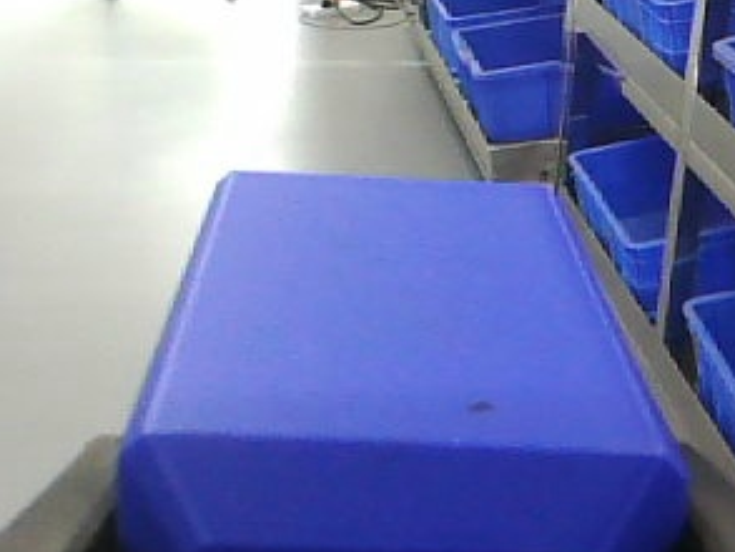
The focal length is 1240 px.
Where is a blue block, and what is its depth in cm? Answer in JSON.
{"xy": [400, 387], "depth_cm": 10.8}
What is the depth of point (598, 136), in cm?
251.8
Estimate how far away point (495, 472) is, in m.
0.098
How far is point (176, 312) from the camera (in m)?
0.127
